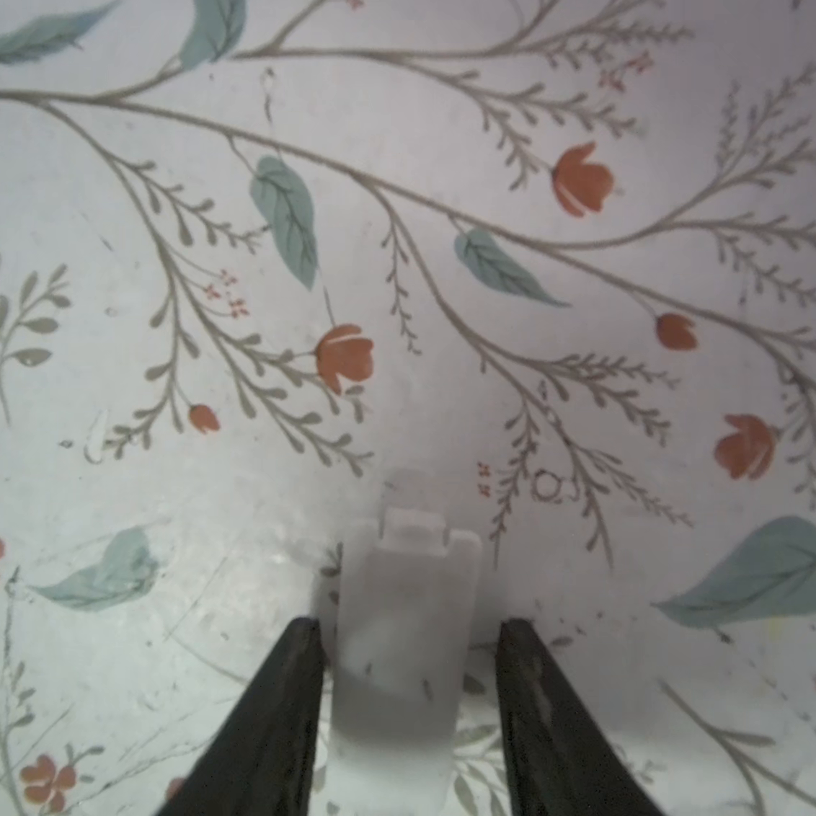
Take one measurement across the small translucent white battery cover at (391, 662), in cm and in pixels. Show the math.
True size ~ 2.7 cm
Edge pixels: (331, 654), (463, 673)
Size in pixels = sqrt((463 - 331)**2 + (673 - 654)**2) = 133 px
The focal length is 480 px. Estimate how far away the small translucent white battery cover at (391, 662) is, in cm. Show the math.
Distance from the camera = focal length * true size / size in pixels = 480 * 2.7 / 133 = 9.7 cm
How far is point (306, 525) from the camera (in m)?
0.10
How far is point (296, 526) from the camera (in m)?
0.10
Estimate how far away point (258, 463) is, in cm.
9.6
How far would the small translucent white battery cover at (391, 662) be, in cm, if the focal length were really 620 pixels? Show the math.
Distance from the camera = focal length * true size / size in pixels = 620 * 2.7 / 133 = 12.6 cm
